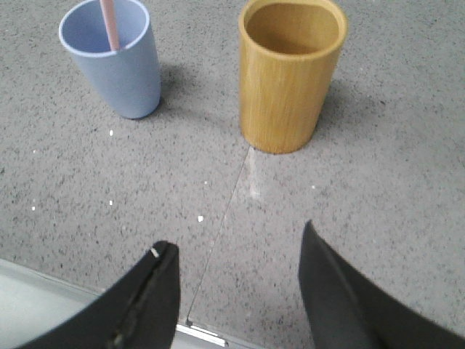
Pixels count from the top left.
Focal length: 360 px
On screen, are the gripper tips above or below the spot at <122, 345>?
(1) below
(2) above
(2)
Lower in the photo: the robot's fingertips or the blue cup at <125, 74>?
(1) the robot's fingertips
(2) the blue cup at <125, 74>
(1)
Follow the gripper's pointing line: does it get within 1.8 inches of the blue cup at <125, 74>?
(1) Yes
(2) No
(2)
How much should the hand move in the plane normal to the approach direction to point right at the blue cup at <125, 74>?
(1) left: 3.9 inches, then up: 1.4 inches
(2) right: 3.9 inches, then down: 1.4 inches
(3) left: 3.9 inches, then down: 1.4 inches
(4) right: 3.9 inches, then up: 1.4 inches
(1)
